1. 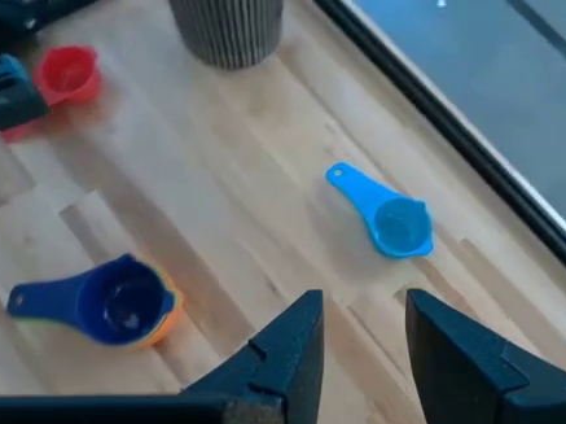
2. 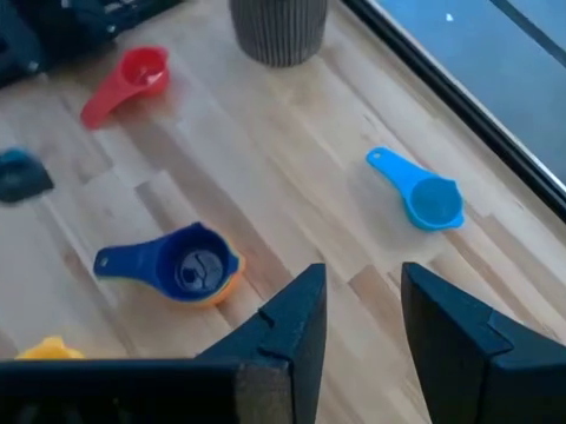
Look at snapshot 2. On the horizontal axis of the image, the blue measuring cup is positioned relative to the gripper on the left.
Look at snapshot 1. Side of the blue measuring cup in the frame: right.
